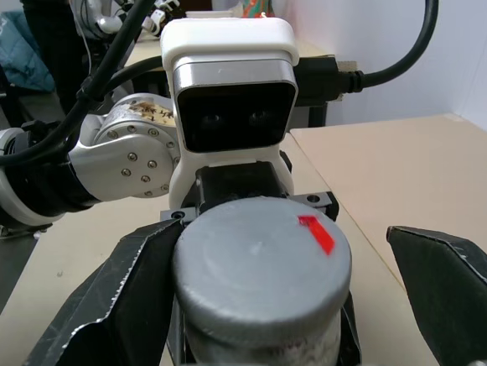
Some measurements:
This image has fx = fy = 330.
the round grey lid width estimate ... 0.042m
